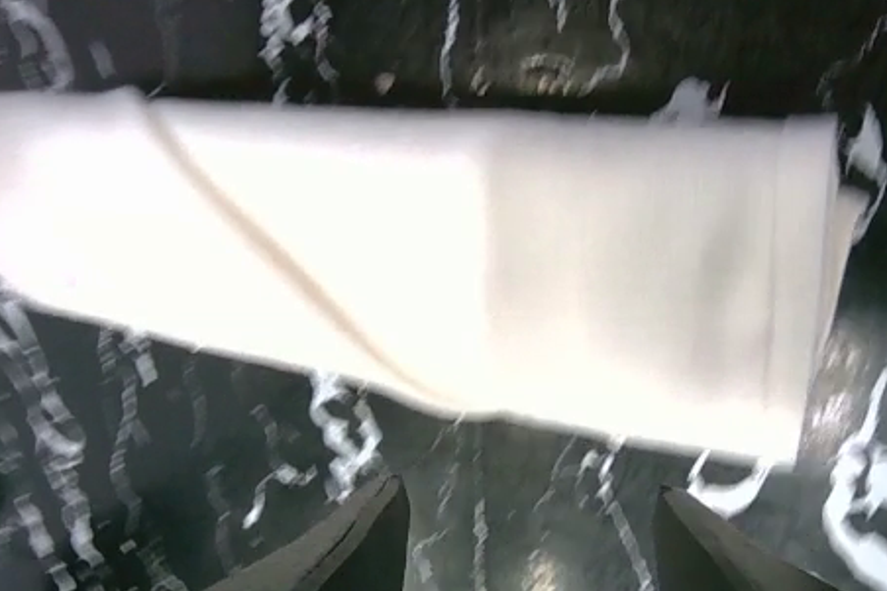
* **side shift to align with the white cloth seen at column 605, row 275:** right: 20 mm
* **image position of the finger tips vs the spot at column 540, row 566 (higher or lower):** higher
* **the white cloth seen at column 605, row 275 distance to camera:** 185 mm
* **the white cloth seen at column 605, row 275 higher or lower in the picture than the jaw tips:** higher
